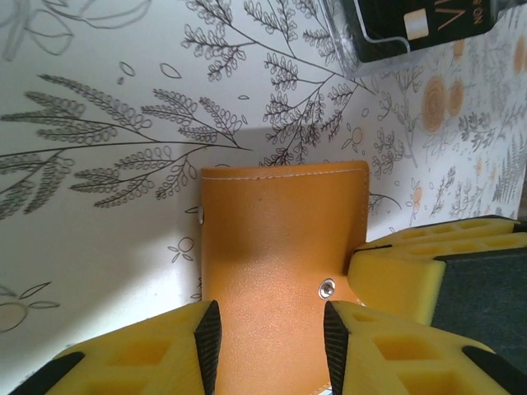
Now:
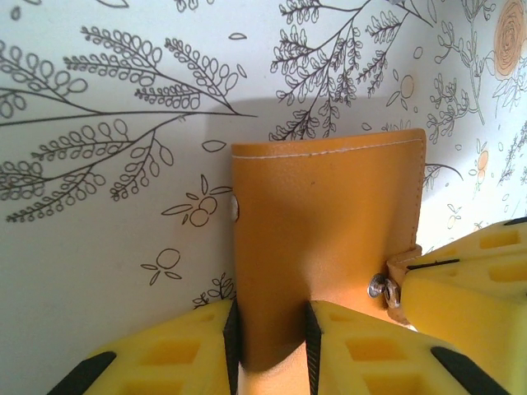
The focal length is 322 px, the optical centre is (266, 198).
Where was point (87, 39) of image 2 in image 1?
[155, 96]
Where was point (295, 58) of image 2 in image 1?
[279, 113]
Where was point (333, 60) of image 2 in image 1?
[305, 115]
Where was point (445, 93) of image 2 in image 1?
[385, 142]
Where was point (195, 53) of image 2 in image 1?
[217, 106]
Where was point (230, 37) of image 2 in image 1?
[238, 97]
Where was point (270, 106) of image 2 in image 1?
[261, 144]
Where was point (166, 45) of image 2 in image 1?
[200, 101]
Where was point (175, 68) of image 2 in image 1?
[204, 116]
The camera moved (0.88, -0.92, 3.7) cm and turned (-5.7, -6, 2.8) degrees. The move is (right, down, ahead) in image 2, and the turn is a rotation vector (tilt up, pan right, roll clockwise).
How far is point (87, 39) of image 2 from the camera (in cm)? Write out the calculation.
Match in image 1: (155, 96)
Lens distortion: small
Without the rotation = (155, 96) rotated by (5.7, 6, -2.8) degrees = (183, 68)
Shift in x = 183 − 87 = 96 px
Pixels from centre = 183 − 266 = -83 px
Depth = (focal length × move right − pixels from centre × move ahead) ÷ shift = (322 × 0.88 − (-83) × 3.7) ÷ 96 = (283.36 − (-307.1)) ÷ 96 = 590.46 ÷ 96 = 6.2 cm
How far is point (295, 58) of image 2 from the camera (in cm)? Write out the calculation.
Match in image 1: (279, 113)
Lens distortion: small
Without the rotation = (279, 113) rotated by (5.7, 6, -2.8) degrees = (309, 75)
Shift in y = 75 − 58 = 17 px
Pixels from centre = 75 − 198 = -123 px
Depth = (focal length × move down − pixels from centre × move ahead) ÷ shift = (322 × (-0.92) − (-123) × 3.7) ÷ 17 = (-296.24 − (-455.1)) ÷ 17 = 158.86 ÷ 17 = 9.3 cm
